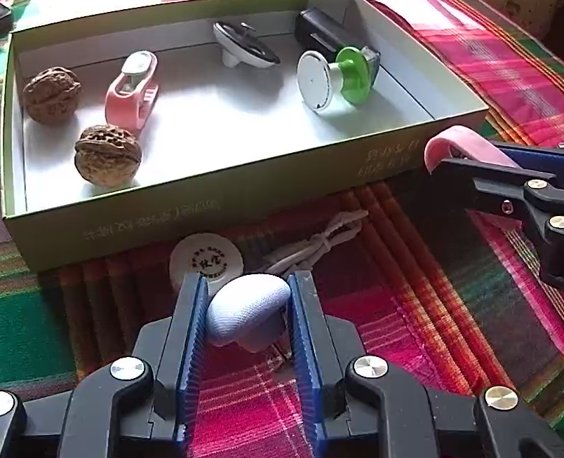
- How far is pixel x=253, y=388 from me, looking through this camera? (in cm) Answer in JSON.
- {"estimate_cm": 15}
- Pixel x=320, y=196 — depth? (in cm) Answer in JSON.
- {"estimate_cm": 20}
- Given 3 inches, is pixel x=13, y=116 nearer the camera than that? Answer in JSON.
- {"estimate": false}
